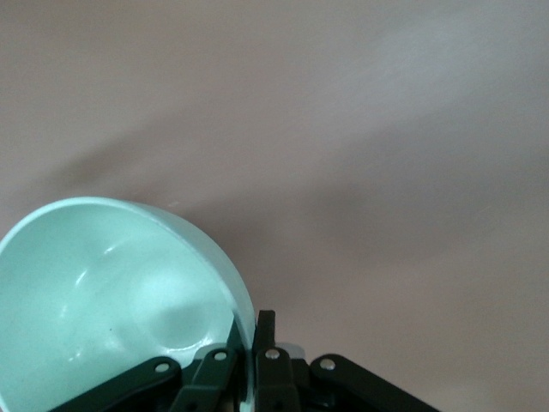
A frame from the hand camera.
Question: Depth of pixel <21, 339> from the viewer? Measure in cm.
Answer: 17.0 cm

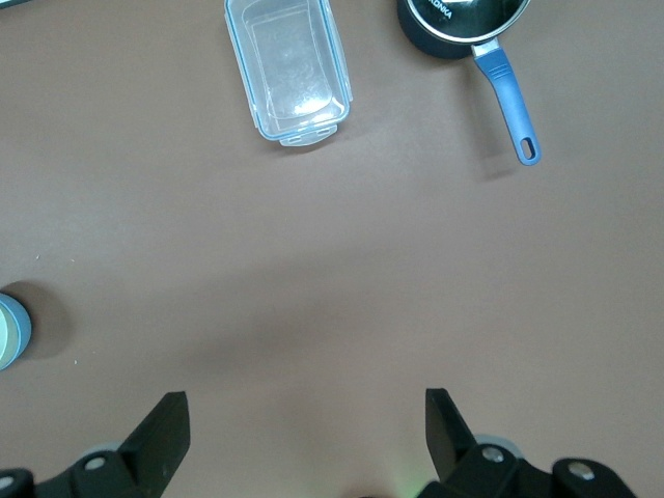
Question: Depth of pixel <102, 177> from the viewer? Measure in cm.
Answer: 63.5 cm

